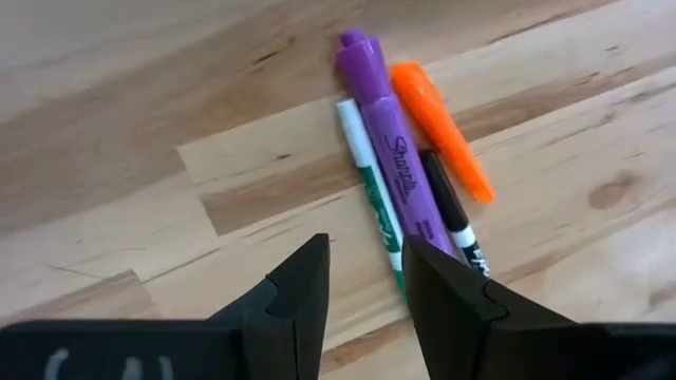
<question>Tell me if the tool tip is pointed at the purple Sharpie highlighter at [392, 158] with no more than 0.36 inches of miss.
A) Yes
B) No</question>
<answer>B)</answer>
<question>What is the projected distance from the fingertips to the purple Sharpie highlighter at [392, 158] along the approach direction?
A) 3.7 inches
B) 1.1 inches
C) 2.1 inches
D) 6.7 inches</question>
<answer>C)</answer>
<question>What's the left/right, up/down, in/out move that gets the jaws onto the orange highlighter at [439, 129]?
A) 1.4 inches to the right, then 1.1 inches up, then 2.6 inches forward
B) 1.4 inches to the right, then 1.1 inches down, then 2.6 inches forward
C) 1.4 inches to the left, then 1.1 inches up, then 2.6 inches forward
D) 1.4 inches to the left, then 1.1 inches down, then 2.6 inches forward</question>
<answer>A)</answer>
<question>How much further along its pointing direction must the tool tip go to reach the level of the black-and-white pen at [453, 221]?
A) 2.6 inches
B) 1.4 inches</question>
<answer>A)</answer>
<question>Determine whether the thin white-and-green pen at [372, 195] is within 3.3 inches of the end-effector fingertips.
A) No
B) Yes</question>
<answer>B)</answer>
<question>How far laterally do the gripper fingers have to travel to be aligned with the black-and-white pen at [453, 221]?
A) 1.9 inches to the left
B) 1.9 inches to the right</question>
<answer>B)</answer>
